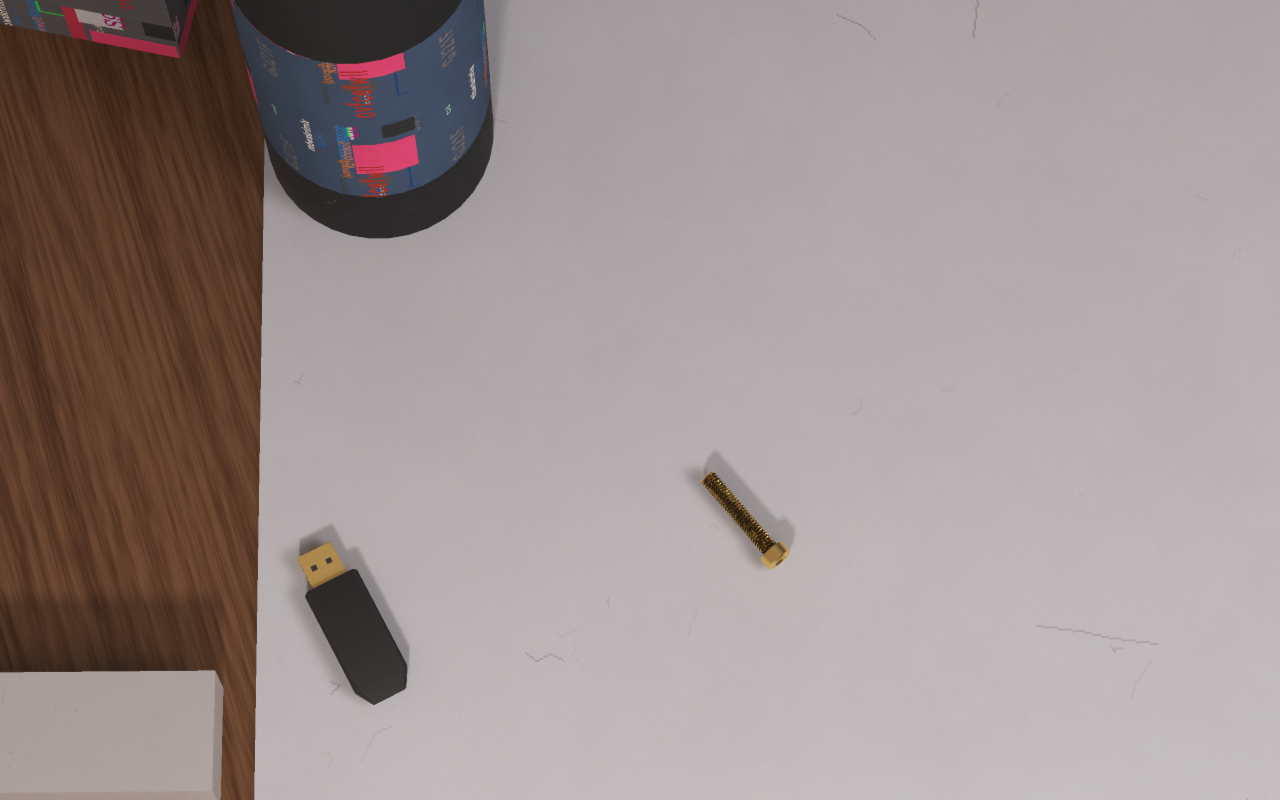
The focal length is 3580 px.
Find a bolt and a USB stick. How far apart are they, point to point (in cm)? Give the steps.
Bolt: at (746, 522), depth ≈ 115.3 cm
USB stick: at (353, 626), depth ≈ 114.0 cm
Gap in the image plane ≈ 13.0 cm
Depth gap = 115.3 - 114.0 = 1.3 cm
Straight-line distance = √(gap in the image plane² + depth gap²) = √(13.0² + 1.3²) = 13.1 cm
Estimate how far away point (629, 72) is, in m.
1.21
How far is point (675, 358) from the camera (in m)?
1.18
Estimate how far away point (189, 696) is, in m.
1.12
